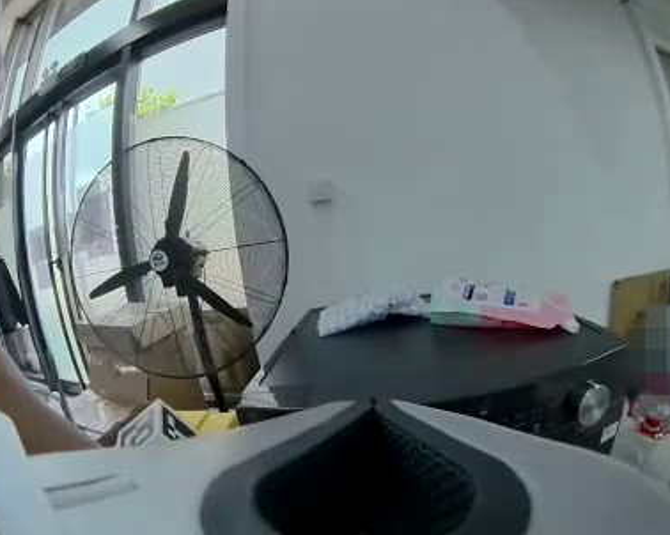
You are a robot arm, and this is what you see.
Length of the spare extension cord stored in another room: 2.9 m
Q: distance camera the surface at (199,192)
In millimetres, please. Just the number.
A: 827
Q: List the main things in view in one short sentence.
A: There is a large black fan, a dark appliance with a silver knob, a pink and white packet, a pale crumpled item, cardboard boxes and glass doors.
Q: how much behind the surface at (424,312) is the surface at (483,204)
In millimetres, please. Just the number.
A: 403
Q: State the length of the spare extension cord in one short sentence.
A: The spare extension cord is 2.9 m long.
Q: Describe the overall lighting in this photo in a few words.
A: Bright daylight from the left
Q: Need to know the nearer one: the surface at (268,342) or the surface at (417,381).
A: surface at (417,381)
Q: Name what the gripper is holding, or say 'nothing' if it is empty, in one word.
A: Nothing
